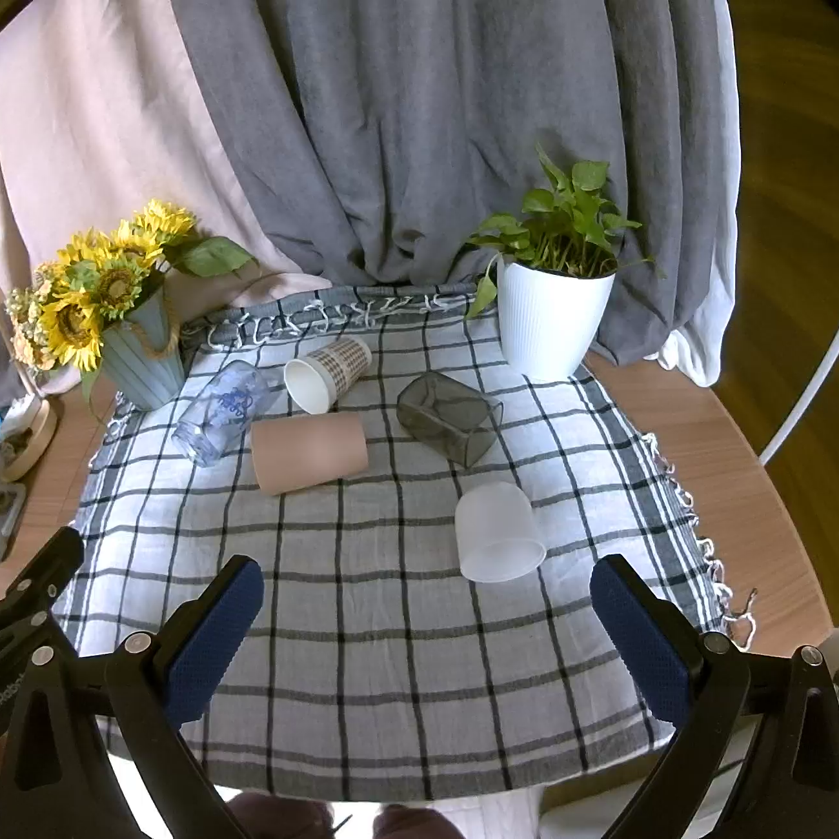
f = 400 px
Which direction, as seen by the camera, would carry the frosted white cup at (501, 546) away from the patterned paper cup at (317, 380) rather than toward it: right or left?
Right

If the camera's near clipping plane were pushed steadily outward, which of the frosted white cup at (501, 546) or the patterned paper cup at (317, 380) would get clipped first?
The frosted white cup

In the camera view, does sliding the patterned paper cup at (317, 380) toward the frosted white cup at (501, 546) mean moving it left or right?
Right

